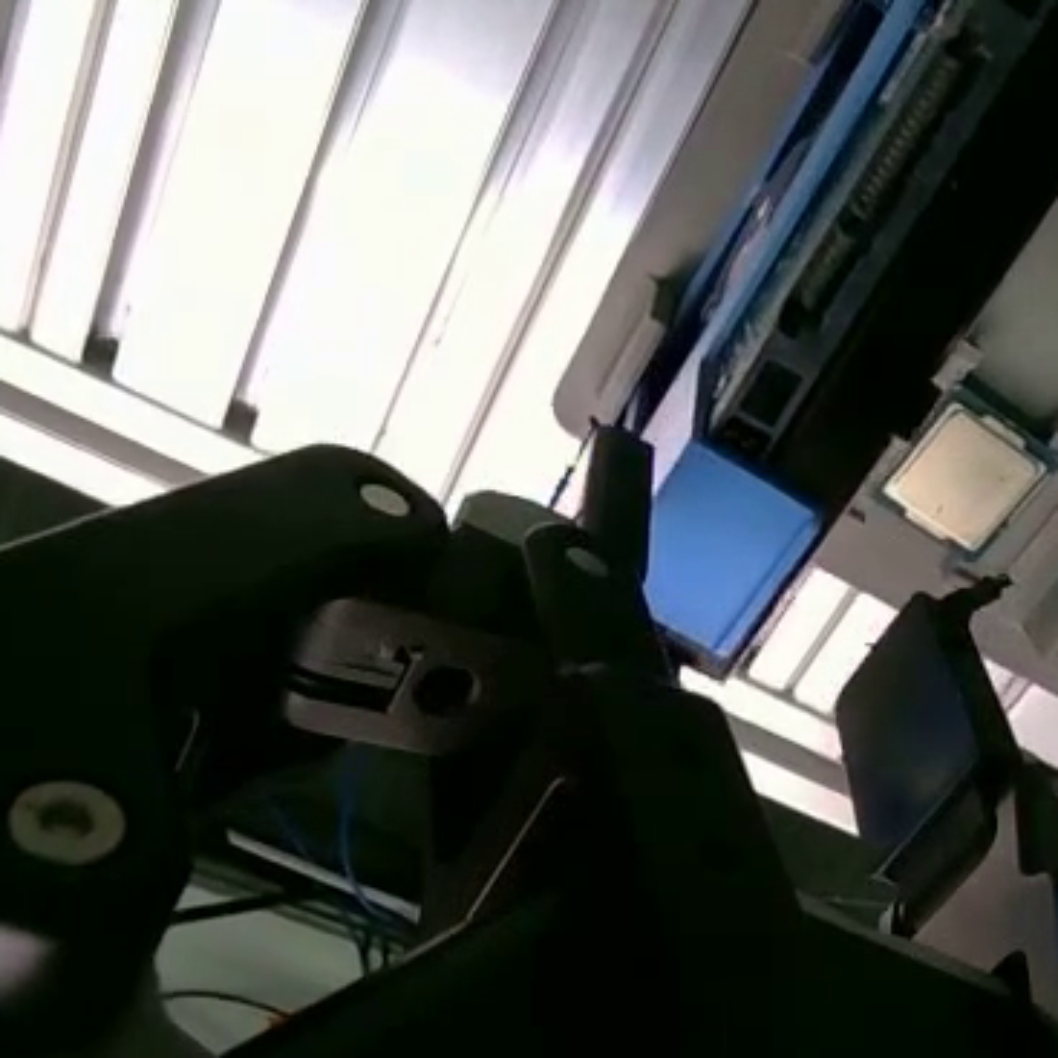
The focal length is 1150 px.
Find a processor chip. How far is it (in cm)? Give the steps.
Location: (964, 477)
Edge pixels: (923, 528), (1006, 428)
Size in the image = √((1006 - 923)² + (528 - 428)²) = 130 px
Real size ≈ 3.3 cm
Depth = focal length × real size / size in the image = 1150 × 3.3 / 130 = 29.2 cm
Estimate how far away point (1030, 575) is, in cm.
31.7
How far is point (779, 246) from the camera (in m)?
0.169
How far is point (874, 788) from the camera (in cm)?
14.1
